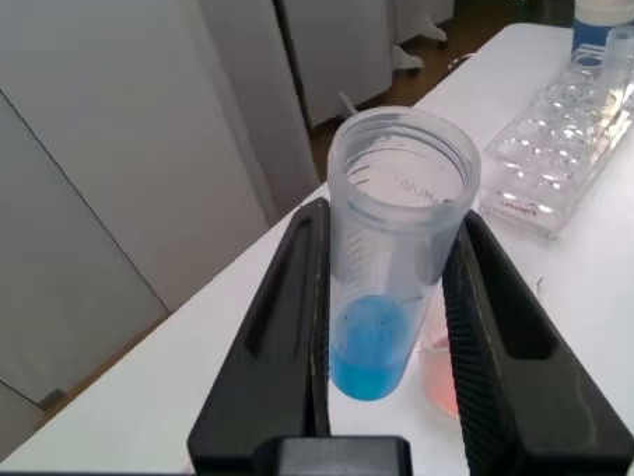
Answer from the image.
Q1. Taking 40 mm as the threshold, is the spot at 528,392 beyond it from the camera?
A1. yes

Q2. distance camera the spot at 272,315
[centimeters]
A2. 8.7 cm

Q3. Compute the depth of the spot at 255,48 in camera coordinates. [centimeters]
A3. 109.6 cm

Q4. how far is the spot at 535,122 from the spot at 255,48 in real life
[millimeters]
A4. 832 mm

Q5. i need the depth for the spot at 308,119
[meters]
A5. 1.772 m

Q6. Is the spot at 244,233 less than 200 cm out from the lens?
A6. yes

